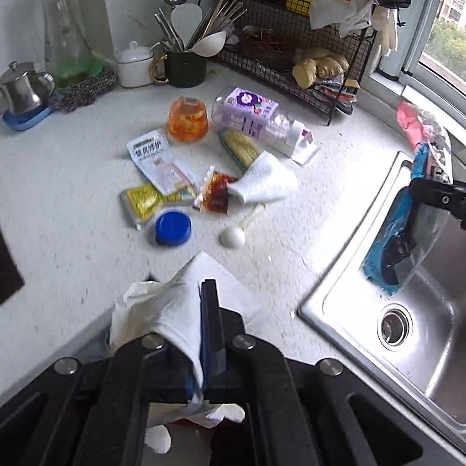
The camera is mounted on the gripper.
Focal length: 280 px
To push the bottle at (249, 117) toward the kettle, should I put my hand on the left or right side of the bottle at (249, 117), as seen from the camera?
A. left
B. right
=> B
If a robot misplaced the bottle at (249, 117) onto the kettle's location, which direction in the image fixes it, right or left?
A. right
B. left
=> A
Does a band rising from the image's bottom edge touch the blue cap at (173, 228) before it touches the orange cup?
A. yes
B. no
=> A
